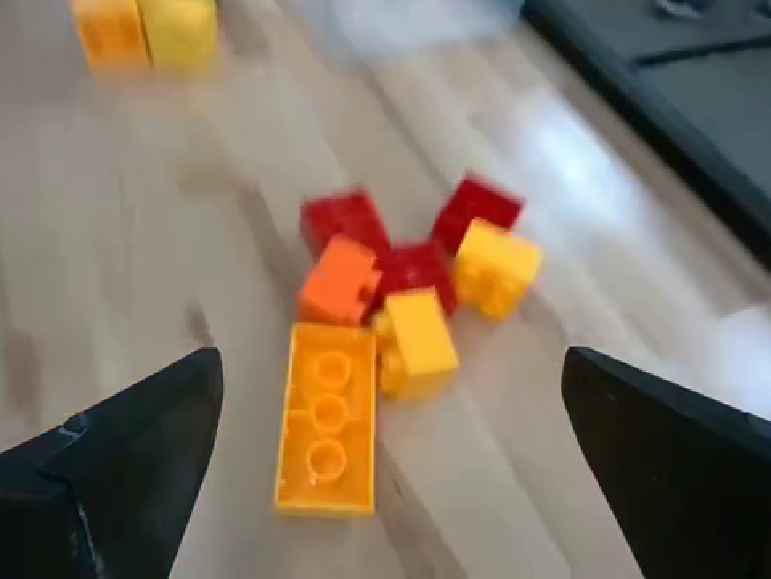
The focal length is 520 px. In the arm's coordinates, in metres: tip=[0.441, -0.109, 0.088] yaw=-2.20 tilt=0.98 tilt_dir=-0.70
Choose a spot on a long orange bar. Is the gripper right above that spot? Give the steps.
Long orange bar: at (325, 415)
Where the gripper would land: (366, 476)
Error right in the picture ~ -0.013 m
Error up in the picture ~ 0.020 m
Picture right, in the arm's axes = (cos(yaw), sin(yaw)) = (cos(-2.20), sin(-2.20)) = (-0.589, -0.808)
Picture up, in the arm's axes = (-sin(yaw), cos(yaw)) = (0.808, -0.589)
Move = error right * picture right + error up * picture up = -0.013 * (-0.589, -0.808) + 0.020 * (0.808, -0.589) = (0.024, -0.001) m
New position = tip + move = (0.441, -0.109) + (0.024, -0.001) = (0.465, -0.110) m
Distance to move = sqrt(0.024**2 + (-0.001)**2) = 0.024 m
Lined up (within 0.02 m)? 0.024 >= 0.02, so no
